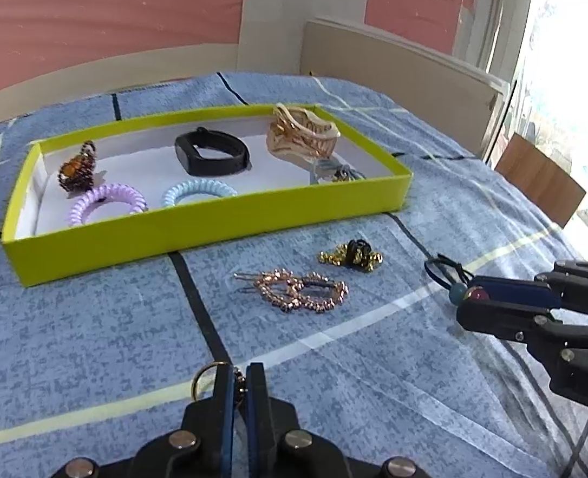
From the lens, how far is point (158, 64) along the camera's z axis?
1151 millimetres

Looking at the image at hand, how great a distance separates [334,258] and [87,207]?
6.54 inches

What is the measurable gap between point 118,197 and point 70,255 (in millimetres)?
70

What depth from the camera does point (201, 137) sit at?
27.9 cm

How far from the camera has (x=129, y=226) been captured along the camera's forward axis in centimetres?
15.5

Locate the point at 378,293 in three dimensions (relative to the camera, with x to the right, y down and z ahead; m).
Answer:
(0.050, 0.030, 0.188)

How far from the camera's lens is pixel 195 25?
1.119 m

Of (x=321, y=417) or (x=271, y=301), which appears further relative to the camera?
(x=271, y=301)

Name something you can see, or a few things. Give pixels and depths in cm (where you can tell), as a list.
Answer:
- rose-gold rhinestone hair clip (297, 289): 17.5 cm
- small gold ring charm (205, 379)
- blue bed cover (26, 348): 11.5 cm
- pale blue coil hair tie (197, 188)
- black wristband (213, 154)
- yellow-green tray (189, 235): 17.7 cm

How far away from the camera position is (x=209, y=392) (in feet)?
0.403

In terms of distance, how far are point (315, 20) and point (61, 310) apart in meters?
1.535

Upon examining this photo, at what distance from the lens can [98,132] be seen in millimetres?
244

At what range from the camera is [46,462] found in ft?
0.263

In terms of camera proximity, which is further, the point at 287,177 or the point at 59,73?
the point at 59,73

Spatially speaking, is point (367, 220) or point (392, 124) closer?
point (367, 220)

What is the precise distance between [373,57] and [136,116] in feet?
3.290

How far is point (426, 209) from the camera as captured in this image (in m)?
0.274

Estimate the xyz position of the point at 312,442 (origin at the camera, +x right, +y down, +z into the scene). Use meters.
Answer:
(0.006, 0.047, 0.068)
